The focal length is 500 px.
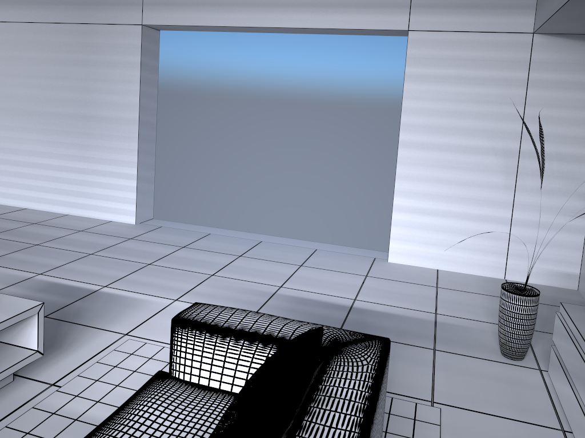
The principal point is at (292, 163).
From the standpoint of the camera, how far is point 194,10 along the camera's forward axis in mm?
5273

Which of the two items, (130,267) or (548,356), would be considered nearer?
(548,356)

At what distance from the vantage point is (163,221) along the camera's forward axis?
5957mm

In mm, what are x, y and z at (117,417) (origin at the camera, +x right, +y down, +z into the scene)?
(-621, 906, 1792)

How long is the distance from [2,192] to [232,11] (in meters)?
3.69

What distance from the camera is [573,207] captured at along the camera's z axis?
4.41 m

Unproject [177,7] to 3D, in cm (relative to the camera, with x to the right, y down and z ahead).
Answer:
(-122, -165, 533)

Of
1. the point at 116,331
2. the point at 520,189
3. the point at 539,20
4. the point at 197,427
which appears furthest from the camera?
the point at 520,189

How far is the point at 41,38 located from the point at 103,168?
66.6 inches

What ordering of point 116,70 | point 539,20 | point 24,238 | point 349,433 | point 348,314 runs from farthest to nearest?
point 116,70, point 24,238, point 539,20, point 348,314, point 349,433

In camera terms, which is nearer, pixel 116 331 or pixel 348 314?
pixel 116 331

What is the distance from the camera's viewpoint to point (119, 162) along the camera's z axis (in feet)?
18.7

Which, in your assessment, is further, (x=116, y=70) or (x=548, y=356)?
(x=116, y=70)

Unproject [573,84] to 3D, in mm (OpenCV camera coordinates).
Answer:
(2413, -680, 4326)

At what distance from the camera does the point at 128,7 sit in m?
5.50

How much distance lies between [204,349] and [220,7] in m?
3.96

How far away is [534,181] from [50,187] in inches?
208

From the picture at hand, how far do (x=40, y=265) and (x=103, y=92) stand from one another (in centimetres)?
224

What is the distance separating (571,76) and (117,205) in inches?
188

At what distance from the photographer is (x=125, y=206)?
5731mm

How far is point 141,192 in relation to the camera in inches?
227

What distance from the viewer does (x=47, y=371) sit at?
2.61 metres

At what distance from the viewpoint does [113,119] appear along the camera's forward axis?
18.6ft
